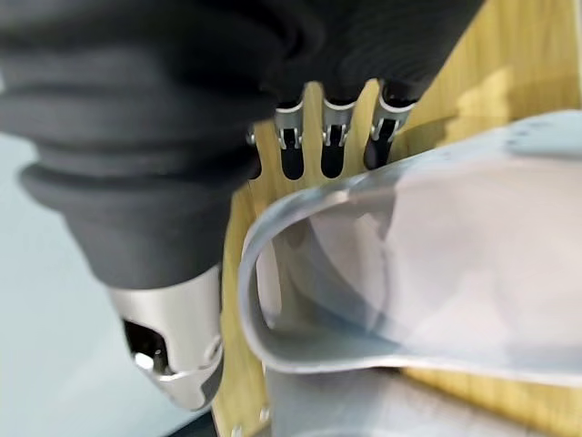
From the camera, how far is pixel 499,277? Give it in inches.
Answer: 6 in
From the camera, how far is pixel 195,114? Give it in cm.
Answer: 4 cm
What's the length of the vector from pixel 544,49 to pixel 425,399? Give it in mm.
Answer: 204 mm
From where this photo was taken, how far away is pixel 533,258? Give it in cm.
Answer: 14 cm
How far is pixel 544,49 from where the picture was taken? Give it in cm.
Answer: 12 cm
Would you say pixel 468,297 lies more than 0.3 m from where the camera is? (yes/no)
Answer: No
